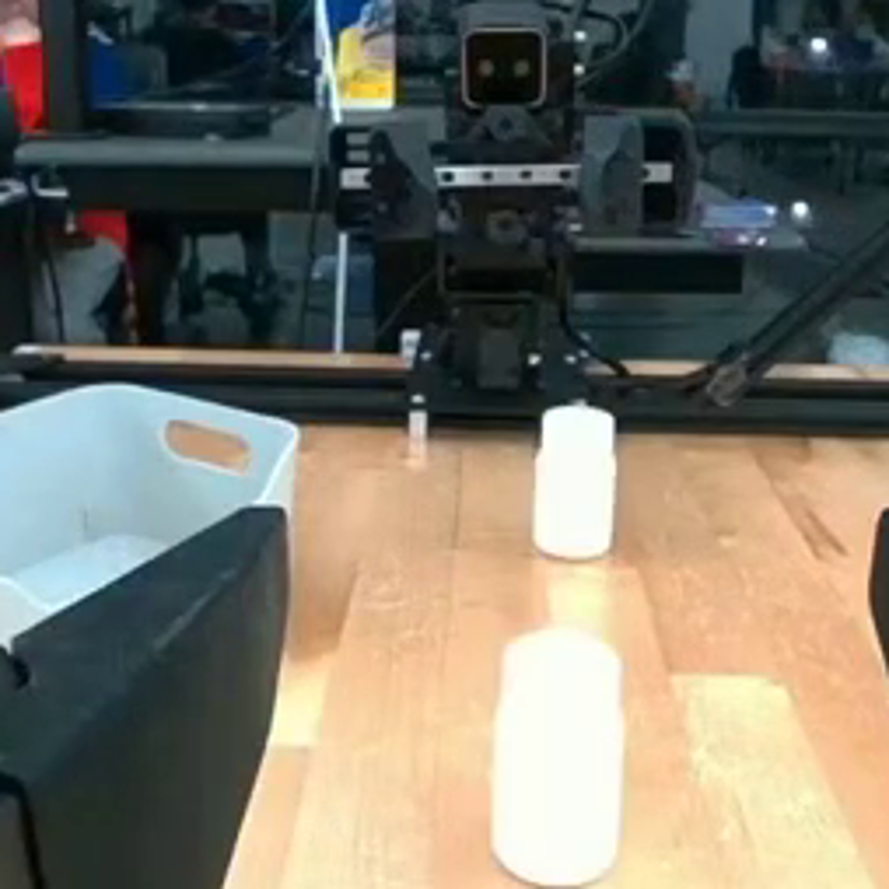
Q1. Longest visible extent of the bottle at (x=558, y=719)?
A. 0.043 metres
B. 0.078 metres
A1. B

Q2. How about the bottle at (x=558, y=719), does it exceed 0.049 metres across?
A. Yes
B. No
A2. B

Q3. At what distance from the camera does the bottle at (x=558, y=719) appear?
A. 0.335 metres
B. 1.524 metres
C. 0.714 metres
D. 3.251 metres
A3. A

